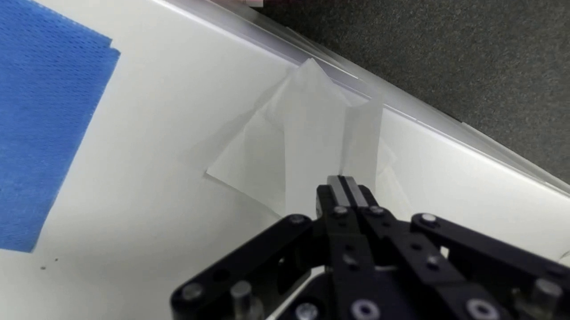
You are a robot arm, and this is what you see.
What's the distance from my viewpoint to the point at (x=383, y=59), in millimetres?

1303 millimetres

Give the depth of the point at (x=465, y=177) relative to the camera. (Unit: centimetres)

46.2 centimetres

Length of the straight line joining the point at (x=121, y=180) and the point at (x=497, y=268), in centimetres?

30.9 centimetres

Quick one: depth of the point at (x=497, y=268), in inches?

3.9 inches

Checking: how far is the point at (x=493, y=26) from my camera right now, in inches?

53.2 inches

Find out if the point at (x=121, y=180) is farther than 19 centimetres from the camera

yes

